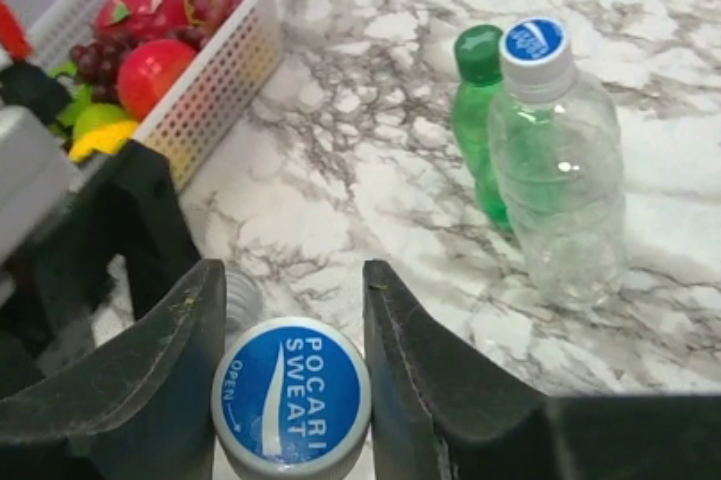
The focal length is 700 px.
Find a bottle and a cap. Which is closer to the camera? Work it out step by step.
Bottle: at (555, 136), depth ≈ 32.3 cm
Cap: at (290, 386), depth ≈ 11.9 cm
Comparison: 11.9 < 32.3
Answer: cap
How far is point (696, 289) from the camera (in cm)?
42.3
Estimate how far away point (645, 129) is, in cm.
50.3
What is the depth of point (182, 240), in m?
0.26
